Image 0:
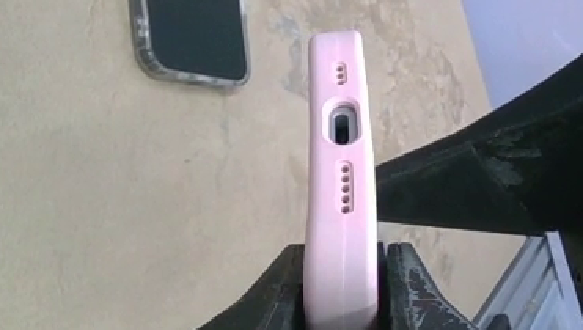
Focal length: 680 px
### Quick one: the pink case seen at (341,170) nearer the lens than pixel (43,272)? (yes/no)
yes

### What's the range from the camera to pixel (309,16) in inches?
~18.4 inches

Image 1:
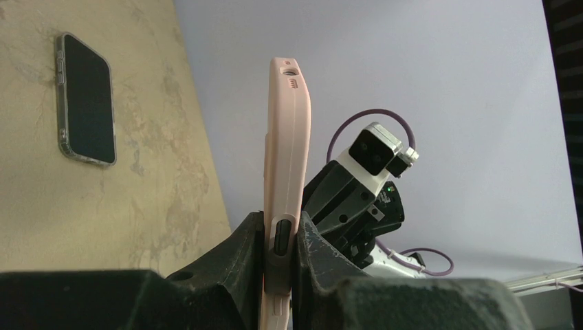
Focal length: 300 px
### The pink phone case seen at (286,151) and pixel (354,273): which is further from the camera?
the pink phone case seen at (286,151)

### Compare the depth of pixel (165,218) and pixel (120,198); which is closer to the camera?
pixel (120,198)

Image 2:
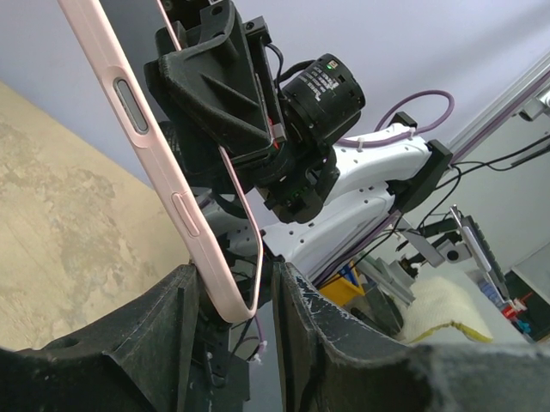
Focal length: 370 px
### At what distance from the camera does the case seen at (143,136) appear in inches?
~4.7 inches

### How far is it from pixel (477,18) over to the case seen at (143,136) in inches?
~29.0 inches

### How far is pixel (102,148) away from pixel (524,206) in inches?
~113.4 inches

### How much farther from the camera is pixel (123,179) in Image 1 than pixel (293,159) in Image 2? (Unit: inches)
2.8 inches

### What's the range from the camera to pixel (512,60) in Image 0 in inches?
~28.9 inches

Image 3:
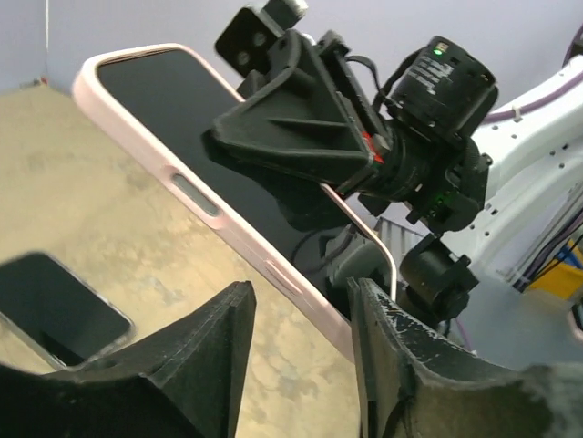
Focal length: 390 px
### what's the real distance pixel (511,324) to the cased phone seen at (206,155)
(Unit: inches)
~26.6 inches

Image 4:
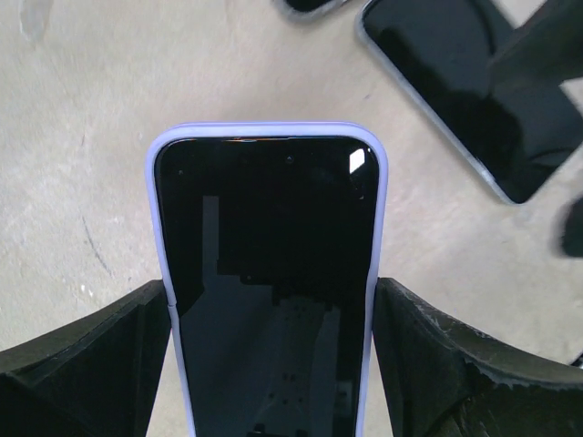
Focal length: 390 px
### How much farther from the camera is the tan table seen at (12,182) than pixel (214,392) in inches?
~1.9 inches

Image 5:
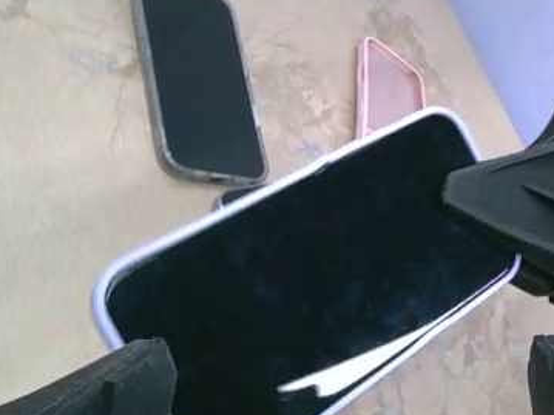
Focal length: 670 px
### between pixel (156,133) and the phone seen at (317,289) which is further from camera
pixel (156,133)

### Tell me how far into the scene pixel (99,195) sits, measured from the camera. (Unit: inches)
~14.6 inches

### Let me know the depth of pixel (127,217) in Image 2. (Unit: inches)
~23.3 inches

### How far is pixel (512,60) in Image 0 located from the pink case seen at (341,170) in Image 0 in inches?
~26.4 inches

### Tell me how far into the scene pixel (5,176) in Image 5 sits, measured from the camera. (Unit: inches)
~13.6 inches

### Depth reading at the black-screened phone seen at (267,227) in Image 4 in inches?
~4.9 inches

